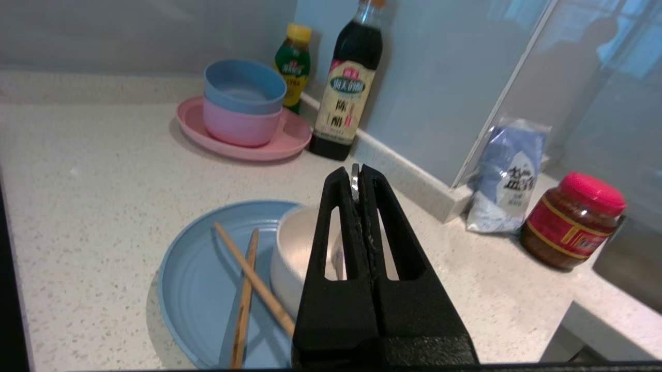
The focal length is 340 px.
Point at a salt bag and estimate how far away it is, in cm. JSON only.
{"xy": [509, 166], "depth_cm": 44.5}
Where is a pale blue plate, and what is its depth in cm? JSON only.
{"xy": [200, 279], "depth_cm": 27.2}
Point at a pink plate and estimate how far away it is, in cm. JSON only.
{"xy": [290, 140], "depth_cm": 54.2}
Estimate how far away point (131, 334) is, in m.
0.227
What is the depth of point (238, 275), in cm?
28.9
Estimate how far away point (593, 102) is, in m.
0.754
